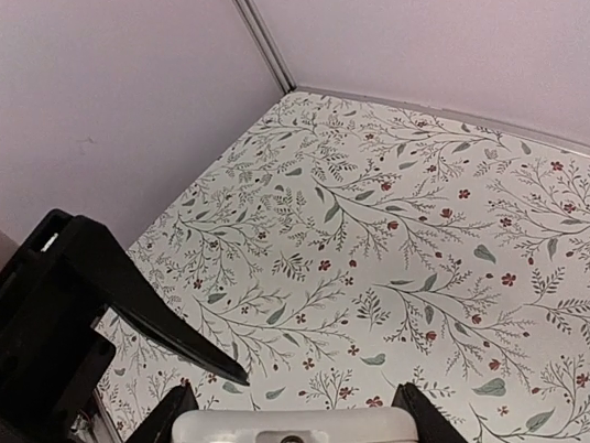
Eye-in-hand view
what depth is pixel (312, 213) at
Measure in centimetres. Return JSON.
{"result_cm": 56.8}

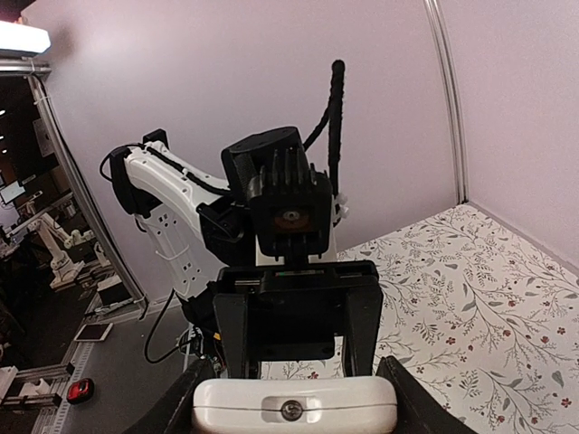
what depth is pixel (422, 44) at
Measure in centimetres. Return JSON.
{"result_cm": 69.2}

